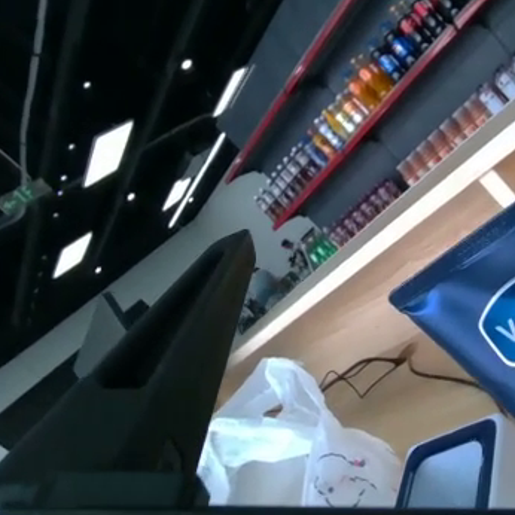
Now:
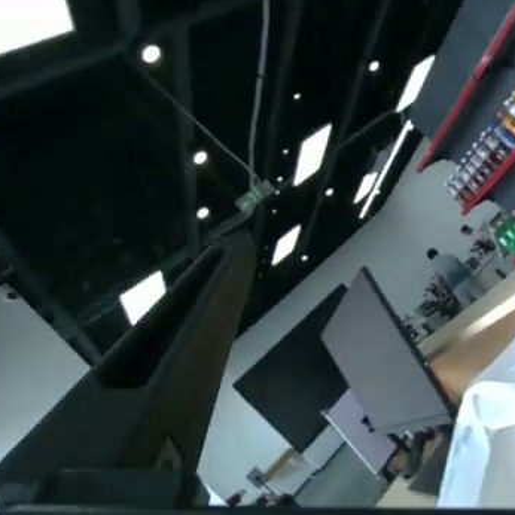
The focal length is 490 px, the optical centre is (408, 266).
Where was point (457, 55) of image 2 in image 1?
[270, 68]
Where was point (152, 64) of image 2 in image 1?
out of view
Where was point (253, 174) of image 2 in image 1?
[24, 170]
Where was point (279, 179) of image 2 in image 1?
[62, 178]
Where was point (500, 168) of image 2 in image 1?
[310, 185]
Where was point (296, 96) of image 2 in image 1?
[87, 84]
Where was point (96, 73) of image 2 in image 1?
out of view
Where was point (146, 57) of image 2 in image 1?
out of view
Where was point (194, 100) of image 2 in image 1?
out of view
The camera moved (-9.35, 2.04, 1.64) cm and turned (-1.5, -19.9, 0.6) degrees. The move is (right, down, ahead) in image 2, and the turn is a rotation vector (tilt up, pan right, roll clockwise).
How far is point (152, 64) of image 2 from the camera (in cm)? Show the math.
Match in image 1: out of view, so can't triangulate
Depth by eye ≈ 332.7 cm
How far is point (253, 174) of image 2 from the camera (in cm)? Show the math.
Match in image 1: (24, 170)
Lens distortion: small
Corrected for the turn = (24, 170) rotated by (1.5, 19.9, -0.6) degrees = (245, 177)
Disparity in x = 245 − 253 = -8 px, too small to triangulate
Depth by eye ≈ 486.4 cm
